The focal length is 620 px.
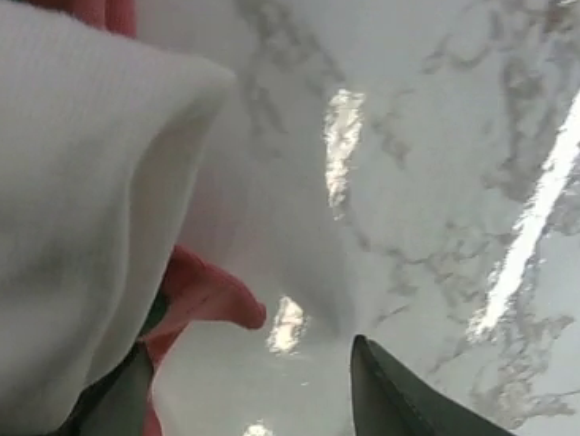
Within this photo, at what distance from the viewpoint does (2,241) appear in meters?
0.083

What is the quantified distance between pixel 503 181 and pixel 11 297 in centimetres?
10.7

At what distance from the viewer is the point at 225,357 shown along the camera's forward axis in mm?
153

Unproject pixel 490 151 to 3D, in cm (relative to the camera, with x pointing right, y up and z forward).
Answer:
(4.4, 1.4, 14.1)

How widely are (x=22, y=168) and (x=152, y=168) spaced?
0.029 m

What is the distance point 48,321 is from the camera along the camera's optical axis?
0.089 m

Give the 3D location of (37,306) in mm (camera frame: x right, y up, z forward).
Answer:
(-37, -13, 88)

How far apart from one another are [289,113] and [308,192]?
0.018 metres

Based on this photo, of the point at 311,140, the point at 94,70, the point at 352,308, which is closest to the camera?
the point at 94,70

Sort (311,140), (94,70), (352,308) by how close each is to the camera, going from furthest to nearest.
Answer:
(352,308), (311,140), (94,70)

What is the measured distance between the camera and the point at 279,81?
0.416ft

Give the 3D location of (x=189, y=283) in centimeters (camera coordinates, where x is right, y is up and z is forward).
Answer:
(-2.2, -1.4, 13.5)

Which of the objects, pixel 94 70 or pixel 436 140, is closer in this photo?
pixel 94 70

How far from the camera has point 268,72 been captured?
12.6 centimetres

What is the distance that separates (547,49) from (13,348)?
0.382ft

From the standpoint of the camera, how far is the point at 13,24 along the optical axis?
76 mm

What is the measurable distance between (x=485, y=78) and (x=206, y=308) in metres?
0.077

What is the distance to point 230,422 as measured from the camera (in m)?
0.162

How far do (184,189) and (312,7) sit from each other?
0.042 meters

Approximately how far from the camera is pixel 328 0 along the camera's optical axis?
12.2 centimetres

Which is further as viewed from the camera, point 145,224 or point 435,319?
point 435,319

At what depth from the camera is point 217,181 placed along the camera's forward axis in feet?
0.437

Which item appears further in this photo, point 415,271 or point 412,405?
point 415,271
